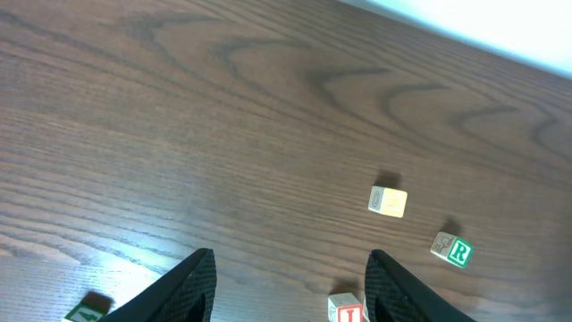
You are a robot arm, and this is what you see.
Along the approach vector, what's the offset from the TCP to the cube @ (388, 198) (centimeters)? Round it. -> Still 21 cm.
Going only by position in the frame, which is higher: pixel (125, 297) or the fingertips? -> In the frame, the fingertips appear higher than pixel (125, 297).
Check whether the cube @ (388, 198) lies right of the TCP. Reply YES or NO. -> YES
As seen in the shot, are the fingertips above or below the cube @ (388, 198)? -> The fingertips appear below the cube @ (388, 198) in the shot.
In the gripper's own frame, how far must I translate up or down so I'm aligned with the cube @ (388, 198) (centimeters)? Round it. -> It's 11 cm down.
